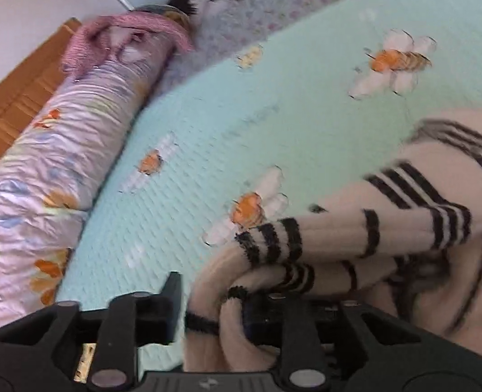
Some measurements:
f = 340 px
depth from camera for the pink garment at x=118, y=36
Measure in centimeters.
113.7cm
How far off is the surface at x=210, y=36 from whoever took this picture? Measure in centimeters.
129.8cm
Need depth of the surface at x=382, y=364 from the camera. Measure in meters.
0.063m
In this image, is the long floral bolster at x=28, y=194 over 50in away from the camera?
No
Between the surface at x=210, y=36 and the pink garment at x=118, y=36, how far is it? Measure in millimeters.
379mm
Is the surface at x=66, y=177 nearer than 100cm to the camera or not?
Yes
